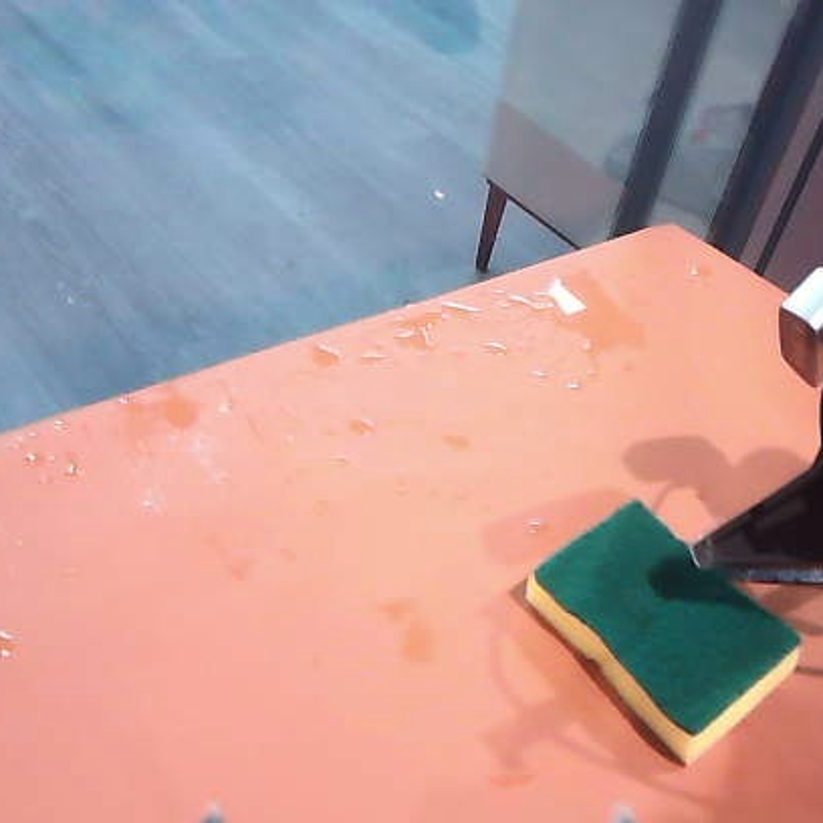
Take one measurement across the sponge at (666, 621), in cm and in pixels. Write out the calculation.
Physical size: about 10.5 cm
Edges: (583, 534), (750, 709)
Apparent size = sqrt((750 - 583)^2 + (709 - 534)^2) = 242 px
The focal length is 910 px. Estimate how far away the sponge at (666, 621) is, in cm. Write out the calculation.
Distance from the camera = focal length * physical size / apparent size = 910 * 10.5 / 242 = 39.5 cm
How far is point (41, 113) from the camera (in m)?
1.993
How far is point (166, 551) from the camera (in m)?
0.408
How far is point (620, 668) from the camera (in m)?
0.389
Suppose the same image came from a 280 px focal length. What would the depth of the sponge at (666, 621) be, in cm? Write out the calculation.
Distance from the camera = focal length * physical size / apparent size = 280 * 10.5 / 242 = 12.1 cm
